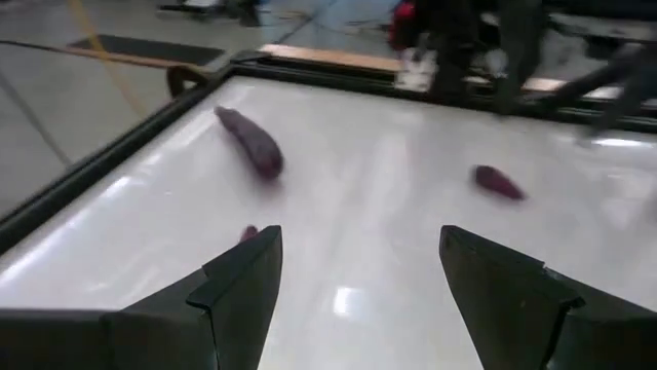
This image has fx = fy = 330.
**Determine the left-right offset of the dark purple eggplant at column 259, row 144 from the fingertips. Reply in plain English.**
Seen from the wrist camera, the dark purple eggplant at column 259, row 144 is offset from the fingertips by 8.8 centimetres left.

**Would the dark purple eggplant at column 259, row 144 remain out ahead of the end effector after it moves 50 centimetres forward? Answer yes or no.**
No.

